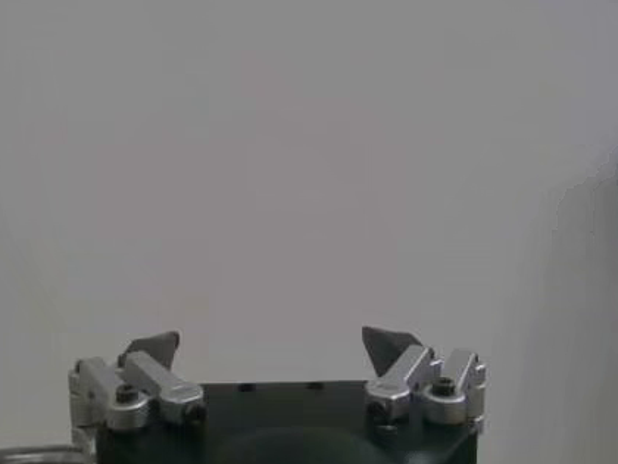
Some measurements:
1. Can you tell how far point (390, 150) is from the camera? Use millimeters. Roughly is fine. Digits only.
679
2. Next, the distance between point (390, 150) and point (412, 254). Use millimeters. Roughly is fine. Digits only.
143
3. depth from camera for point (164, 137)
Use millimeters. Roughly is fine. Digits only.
632
